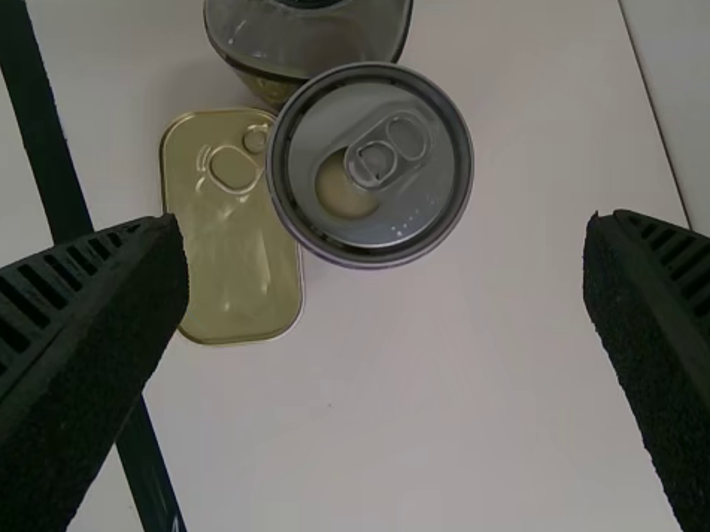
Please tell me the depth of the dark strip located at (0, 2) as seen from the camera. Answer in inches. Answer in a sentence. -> In this image, the depth of the dark strip located at (0, 2) is roughly 11.2 inches.
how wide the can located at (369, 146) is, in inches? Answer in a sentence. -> The true width of the can located at (369, 146) is 2.1 inches.
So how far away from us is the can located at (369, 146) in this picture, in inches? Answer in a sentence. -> The can located at (369, 146) lies at roughly 6.1 inches from the camera.
